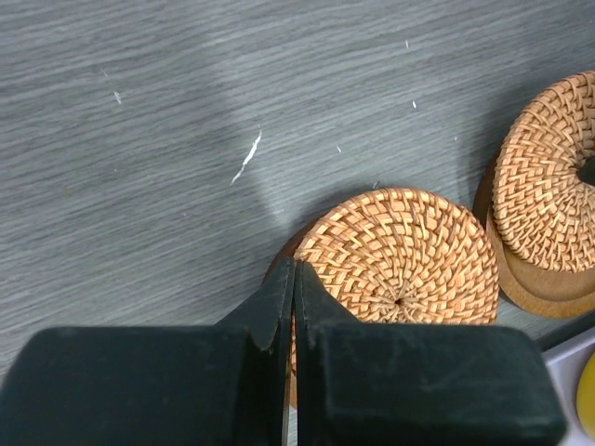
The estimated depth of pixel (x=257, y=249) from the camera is 16.5 cm.
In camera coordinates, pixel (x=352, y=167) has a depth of 16.9 cm.
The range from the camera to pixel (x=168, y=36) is 14.4 cm.
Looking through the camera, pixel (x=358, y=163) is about 16.9 cm away.
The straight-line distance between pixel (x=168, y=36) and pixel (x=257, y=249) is 9.5 cm.
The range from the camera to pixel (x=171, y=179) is 15.2 cm.
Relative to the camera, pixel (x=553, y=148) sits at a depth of 17.2 cm.
